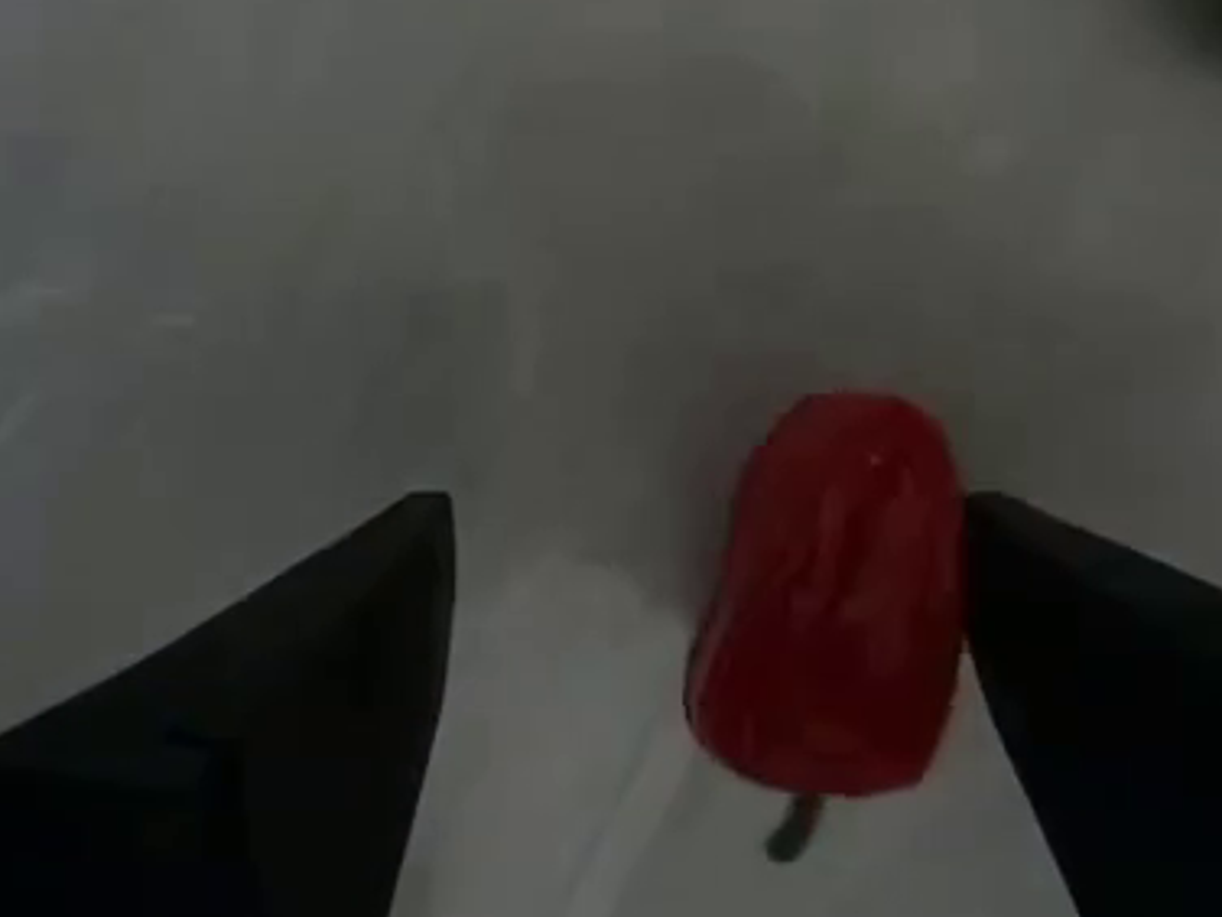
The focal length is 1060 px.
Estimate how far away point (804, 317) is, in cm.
12.8
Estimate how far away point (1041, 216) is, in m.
0.126
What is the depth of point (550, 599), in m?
0.135
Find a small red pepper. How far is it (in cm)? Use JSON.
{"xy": [836, 586], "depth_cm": 10.1}
